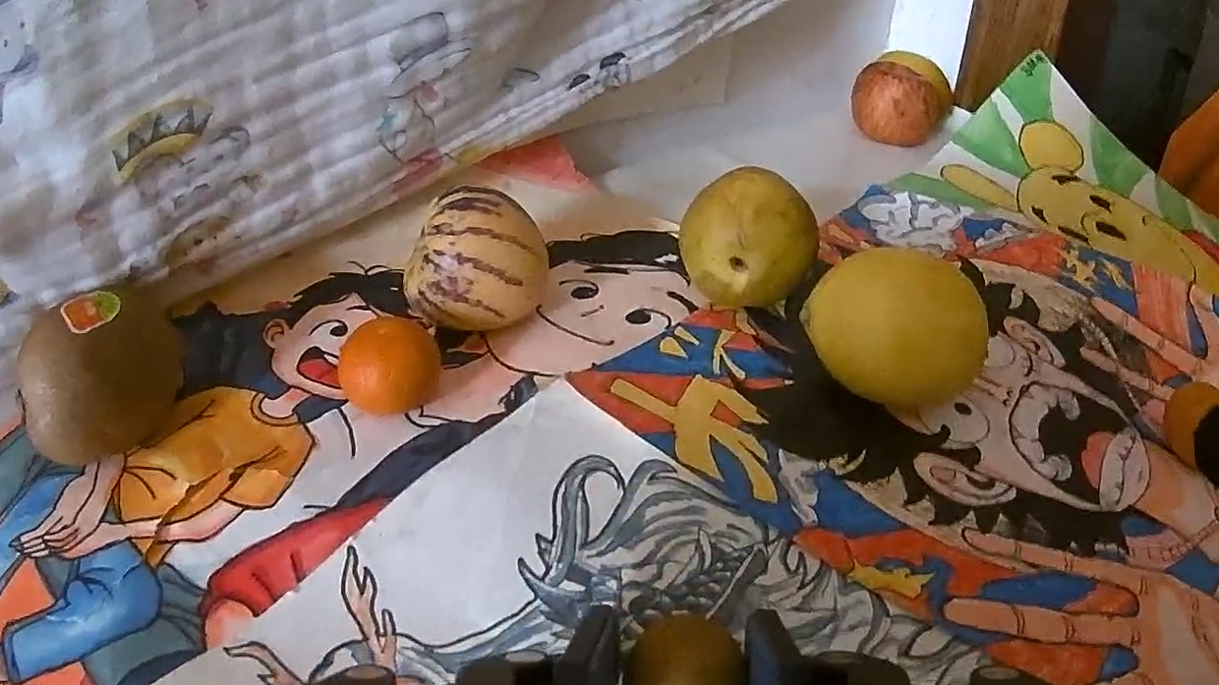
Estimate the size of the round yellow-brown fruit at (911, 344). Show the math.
Actual size ≈ 5.9 cm
Edges: (846, 257), (952, 398)
Apparent size = √((952 − 846)² + (398 − 257)²) = 176 px
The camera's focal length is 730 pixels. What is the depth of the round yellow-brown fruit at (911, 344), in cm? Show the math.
Depth = focal length × actual size ÷ apparent size = 730 × 5.9 ÷ 176 = 24.5 cm
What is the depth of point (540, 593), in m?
0.176
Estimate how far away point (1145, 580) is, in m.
0.201
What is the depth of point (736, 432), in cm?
23.0
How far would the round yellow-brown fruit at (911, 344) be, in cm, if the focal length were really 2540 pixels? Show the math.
Depth = focal length × actual size ÷ apparent size = 2540 × 5.9 ÷ 176 = 85.1 cm
